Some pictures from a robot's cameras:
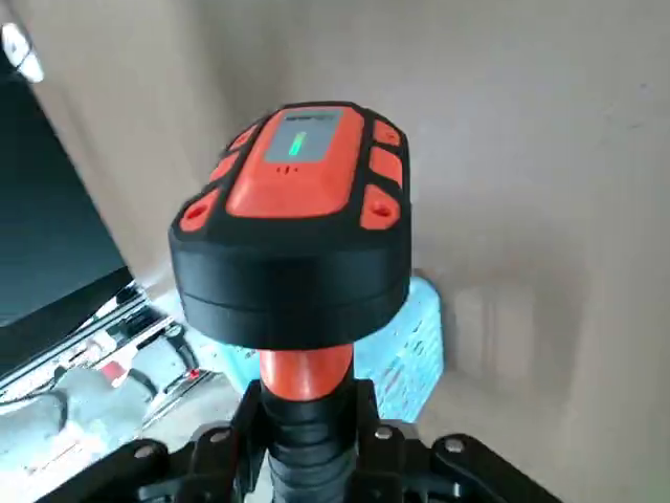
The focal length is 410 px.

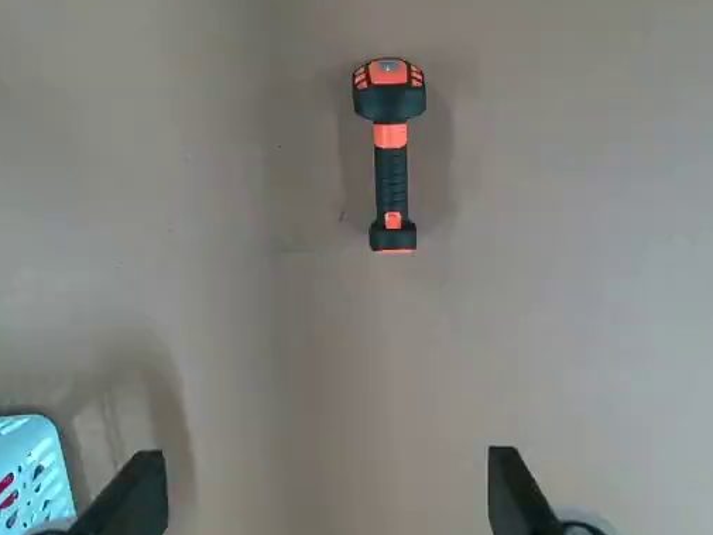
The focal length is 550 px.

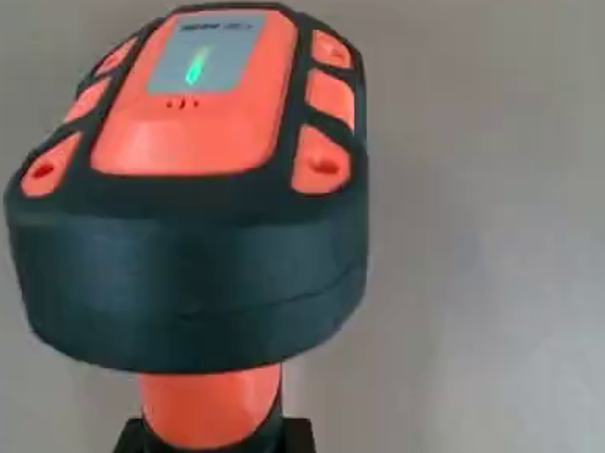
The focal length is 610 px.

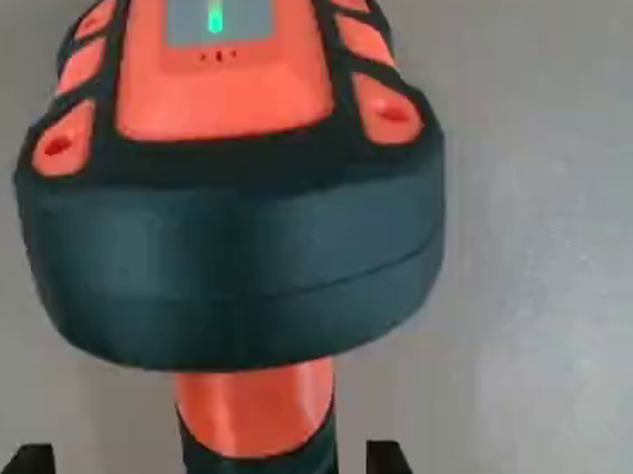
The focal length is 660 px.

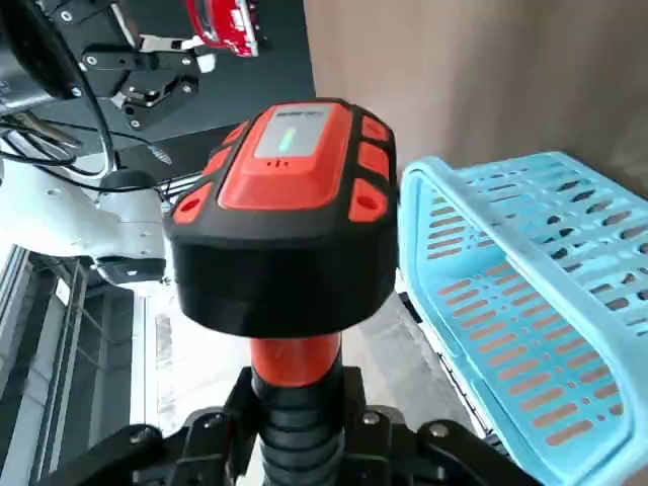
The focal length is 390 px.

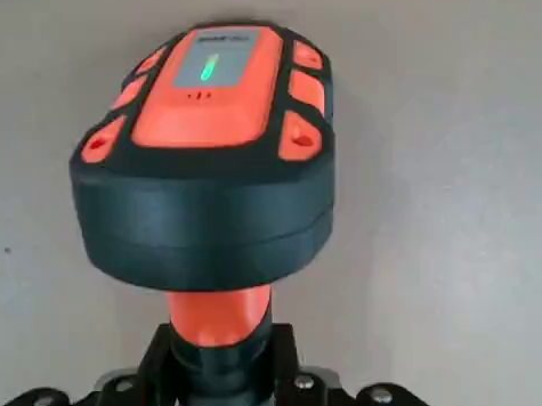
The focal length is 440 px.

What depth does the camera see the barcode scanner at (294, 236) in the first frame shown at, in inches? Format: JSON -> {"value_in": 3.9}
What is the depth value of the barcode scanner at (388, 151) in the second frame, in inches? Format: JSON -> {"value_in": 20.5}
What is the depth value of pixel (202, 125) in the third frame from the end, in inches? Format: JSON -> {"value_in": 3.8}
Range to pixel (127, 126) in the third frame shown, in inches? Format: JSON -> {"value_in": 4.5}
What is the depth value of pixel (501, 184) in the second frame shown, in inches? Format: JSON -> {"value_in": 23.1}
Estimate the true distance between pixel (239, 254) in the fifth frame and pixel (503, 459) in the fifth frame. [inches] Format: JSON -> {"value_in": 3.1}
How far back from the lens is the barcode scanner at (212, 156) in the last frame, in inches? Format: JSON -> {"value_in": 4.1}
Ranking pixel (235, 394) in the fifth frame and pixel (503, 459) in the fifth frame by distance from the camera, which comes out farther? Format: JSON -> {"value": "pixel (235, 394) in the fifth frame"}
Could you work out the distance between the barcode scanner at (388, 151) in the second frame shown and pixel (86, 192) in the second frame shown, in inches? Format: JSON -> {"value_in": 13.4}
